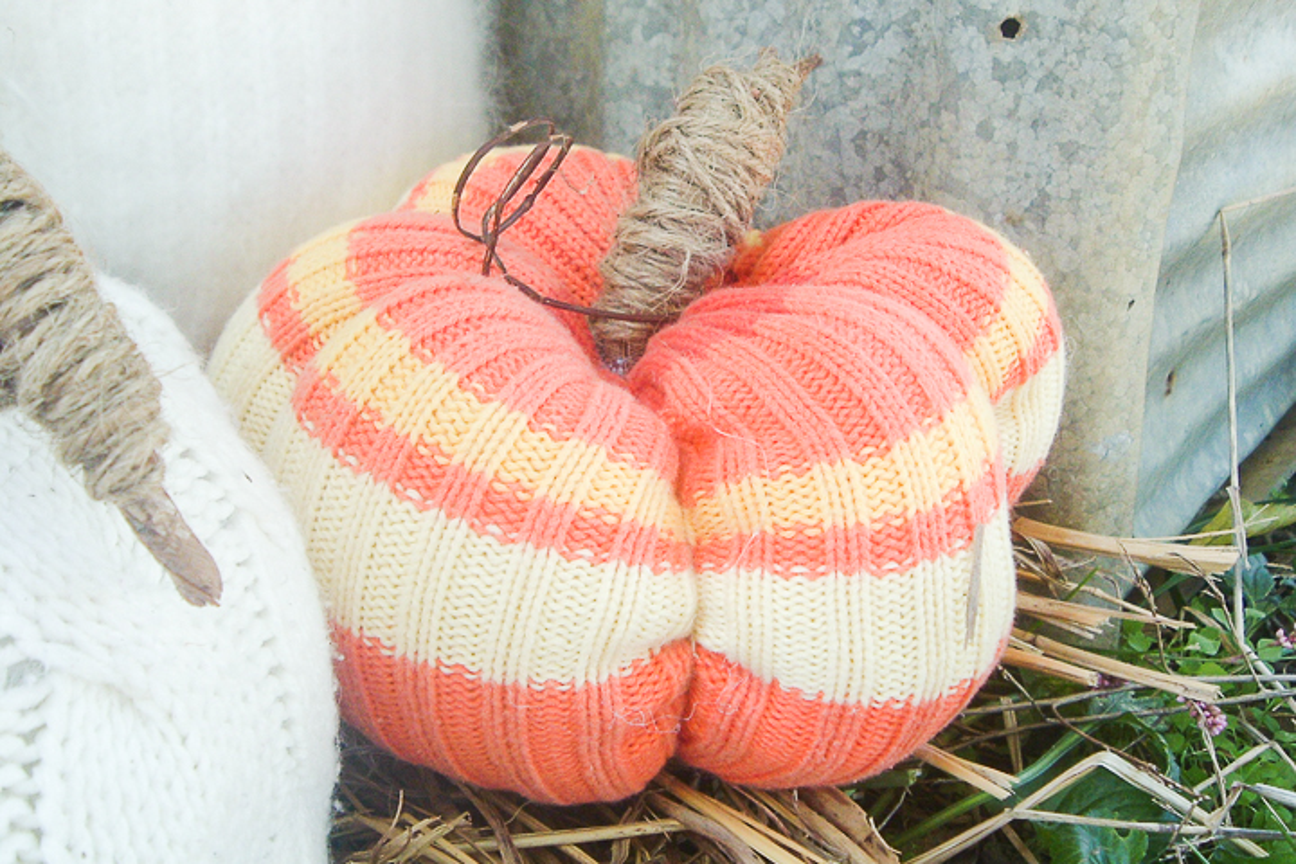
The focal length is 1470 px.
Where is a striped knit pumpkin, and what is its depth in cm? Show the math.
Position in the image: (650, 486)
Edge pixels: (247, 436), (1010, 501)
Apparent span = sqrt((1010 - 247)^2 + (501 - 436)^2) = 766 px
Real span: about 18.1 cm
Distance from the camera = focal length * real span / apparent span = 1470 * 18.1 / 766 = 34.7 cm
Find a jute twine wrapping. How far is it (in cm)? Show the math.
Position in the image: (695, 198)
Edge pixels: (605, 360), (774, 54)
Apparent span = sqrt((774 - 605)^2 + (360 - 54)^2) = 350 px
Real span: about 9.3 cm
Distance from the camera = focal length * real span / apparent span = 1470 * 9.3 / 350 = 39.1 cm
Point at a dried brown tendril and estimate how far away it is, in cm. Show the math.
Position in the image: (513, 215)
Edge pixels: (492, 139), (567, 310)
Apparent span = sqrt((567 - 492)^2 + (310 - 139)^2) = 187 px
Real span: about 4.9 cm
Distance from the camera = focal length * real span / apparent span = 1470 * 4.9 / 187 = 38.5 cm
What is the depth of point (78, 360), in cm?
27.8
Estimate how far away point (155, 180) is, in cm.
39.2
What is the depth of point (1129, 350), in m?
0.444
